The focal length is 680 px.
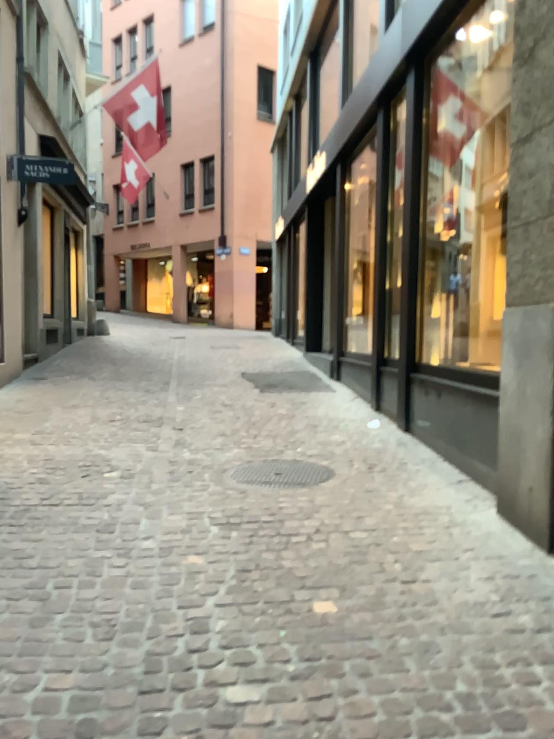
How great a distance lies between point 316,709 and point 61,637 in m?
0.96

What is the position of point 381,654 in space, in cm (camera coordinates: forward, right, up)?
(232, 35, -97)

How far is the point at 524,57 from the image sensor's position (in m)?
3.21

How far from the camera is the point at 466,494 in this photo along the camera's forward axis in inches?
160

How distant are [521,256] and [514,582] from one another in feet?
5.11

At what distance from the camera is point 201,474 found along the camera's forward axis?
4.45 meters

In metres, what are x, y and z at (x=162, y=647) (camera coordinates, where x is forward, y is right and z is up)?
(2.37, -0.40, -0.97)

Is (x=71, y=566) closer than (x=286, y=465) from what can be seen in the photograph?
Yes

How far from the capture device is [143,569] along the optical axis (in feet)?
9.81

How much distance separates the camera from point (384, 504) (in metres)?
3.87

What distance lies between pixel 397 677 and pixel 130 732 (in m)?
0.84

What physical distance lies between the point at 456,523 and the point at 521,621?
106 cm

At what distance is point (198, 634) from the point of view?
2.45 m

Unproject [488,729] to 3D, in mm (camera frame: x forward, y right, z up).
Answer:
(1910, 591, -1005)

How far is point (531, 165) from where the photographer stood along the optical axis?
3.29m

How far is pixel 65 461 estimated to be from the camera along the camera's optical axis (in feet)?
15.2

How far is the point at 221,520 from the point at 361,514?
2.50 feet

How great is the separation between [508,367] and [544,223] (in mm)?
722

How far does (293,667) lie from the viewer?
2240mm
